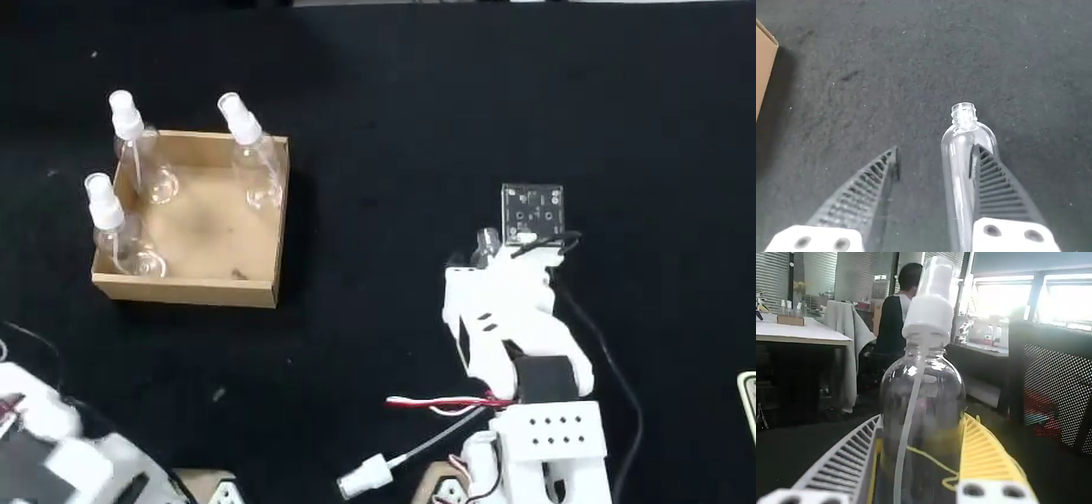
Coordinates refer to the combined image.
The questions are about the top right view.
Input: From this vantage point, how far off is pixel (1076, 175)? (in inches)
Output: 7.3 in
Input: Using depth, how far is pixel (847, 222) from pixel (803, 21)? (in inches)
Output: 10.2 in
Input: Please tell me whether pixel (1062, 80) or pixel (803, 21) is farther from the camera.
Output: pixel (803, 21)
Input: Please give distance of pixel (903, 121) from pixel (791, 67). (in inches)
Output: 5.3 in
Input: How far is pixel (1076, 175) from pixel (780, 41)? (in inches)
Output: 12.3 in
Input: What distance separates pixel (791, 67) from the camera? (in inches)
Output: 9.7 in
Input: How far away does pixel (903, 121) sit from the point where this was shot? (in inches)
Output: 8.5 in
